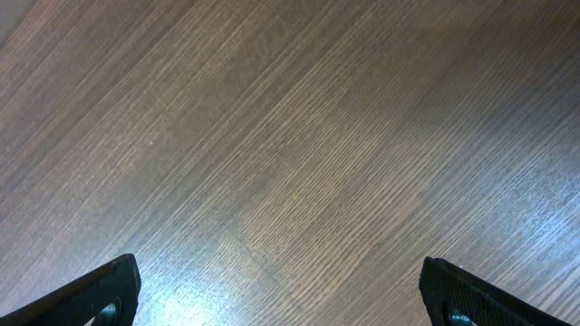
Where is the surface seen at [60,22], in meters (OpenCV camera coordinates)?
(-0.221, -0.136, 0.283)

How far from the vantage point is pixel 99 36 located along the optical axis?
0.28 meters

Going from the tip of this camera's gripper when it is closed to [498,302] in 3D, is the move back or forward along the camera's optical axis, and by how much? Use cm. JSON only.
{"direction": "back", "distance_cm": 3.1}

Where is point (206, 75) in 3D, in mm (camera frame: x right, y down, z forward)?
(-73, -78, 265)

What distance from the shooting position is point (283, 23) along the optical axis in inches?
10.26

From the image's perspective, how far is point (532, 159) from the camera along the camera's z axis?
23.2 centimetres

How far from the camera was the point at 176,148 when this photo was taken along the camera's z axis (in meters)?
0.26

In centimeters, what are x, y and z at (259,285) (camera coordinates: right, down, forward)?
(-2.3, 10.5, 24.8)

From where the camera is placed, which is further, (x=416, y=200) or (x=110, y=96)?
(x=110, y=96)

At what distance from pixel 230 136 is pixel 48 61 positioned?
198mm

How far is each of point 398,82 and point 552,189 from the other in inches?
5.77

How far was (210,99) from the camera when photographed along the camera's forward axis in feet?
0.86

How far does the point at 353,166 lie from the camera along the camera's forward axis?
0.25 meters

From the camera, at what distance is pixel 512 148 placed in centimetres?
23.4

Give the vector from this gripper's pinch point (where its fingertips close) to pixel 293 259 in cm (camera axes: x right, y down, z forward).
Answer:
(0.5, 4.7, 15.2)

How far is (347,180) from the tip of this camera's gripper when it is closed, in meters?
0.16

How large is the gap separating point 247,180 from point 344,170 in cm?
8.3

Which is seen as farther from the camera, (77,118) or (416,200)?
(77,118)

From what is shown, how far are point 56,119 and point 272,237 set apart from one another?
0.23 meters

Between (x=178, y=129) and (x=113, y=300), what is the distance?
0.668ft

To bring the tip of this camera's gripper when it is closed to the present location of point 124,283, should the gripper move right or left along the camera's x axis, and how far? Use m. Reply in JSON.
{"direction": "left", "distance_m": 0.047}

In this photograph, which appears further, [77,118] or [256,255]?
[77,118]

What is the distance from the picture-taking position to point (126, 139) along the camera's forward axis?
0.27m

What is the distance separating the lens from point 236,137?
25.9 cm

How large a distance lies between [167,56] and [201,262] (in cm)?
18.9
